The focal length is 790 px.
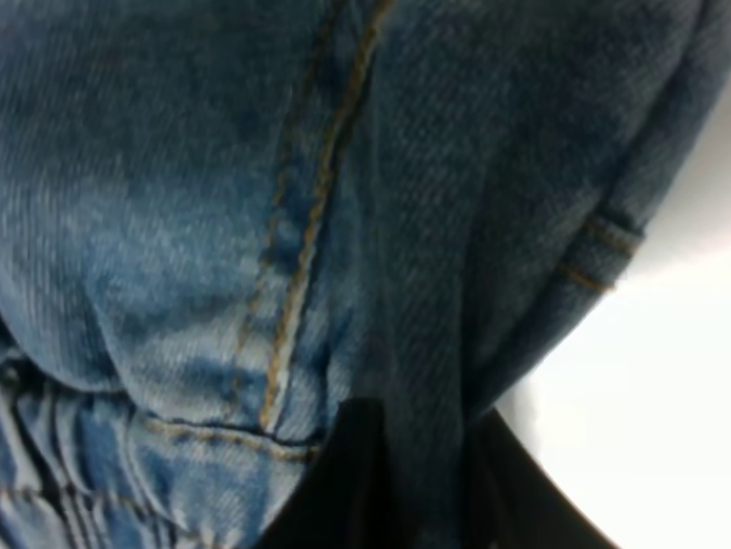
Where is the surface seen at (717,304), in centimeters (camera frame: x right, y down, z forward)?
(5.5, 0.5, 12.6)

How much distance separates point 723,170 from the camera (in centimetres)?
11.8

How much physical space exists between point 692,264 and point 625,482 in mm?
41

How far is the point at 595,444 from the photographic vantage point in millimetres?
138

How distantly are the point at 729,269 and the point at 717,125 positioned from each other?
23mm

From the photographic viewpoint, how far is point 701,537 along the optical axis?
0.141 metres

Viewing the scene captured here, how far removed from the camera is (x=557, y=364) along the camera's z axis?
0.134 meters

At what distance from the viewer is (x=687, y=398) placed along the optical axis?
131 mm

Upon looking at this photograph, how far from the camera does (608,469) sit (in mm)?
138

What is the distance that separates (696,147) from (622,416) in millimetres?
47

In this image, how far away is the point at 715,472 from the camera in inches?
5.30

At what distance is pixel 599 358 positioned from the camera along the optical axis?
0.435 ft

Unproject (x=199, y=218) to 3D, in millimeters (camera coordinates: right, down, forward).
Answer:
(-28, -10, 135)

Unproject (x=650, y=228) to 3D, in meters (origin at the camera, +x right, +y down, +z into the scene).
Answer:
(0.044, -0.007, 0.122)

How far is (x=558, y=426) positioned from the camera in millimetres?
139
